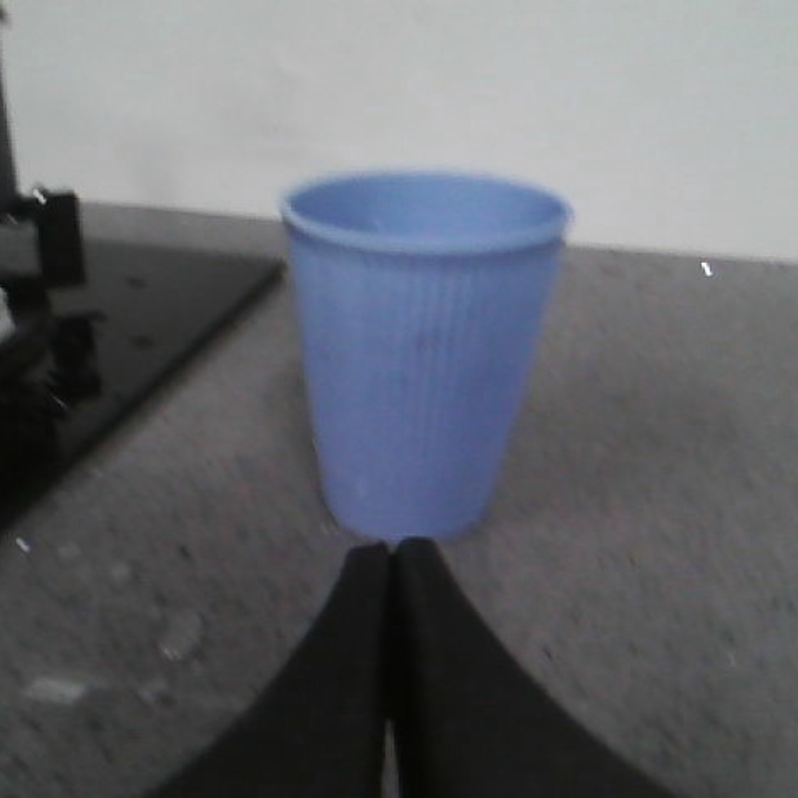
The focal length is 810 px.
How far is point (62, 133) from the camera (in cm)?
58.8
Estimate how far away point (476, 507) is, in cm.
26.3
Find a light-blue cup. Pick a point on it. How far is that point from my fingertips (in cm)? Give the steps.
Where the fingertips would meet: pixel (401, 602), depth ≈ 11.7 cm
Light-blue cup: pixel (426, 270), depth ≈ 20.2 cm
Forward = object depth - fingertip depth = 20.2 - 11.7 = 8.5 cm
Right of the fingertips ≈ 0.7 cm
Down from the fingertips ≈ -6.0 cm
Straight-line distance = √(forward² + right² + down²) = √(8.5² + 0.7² + (-6.0)²) = 10.4 cm
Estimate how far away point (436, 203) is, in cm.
28.6
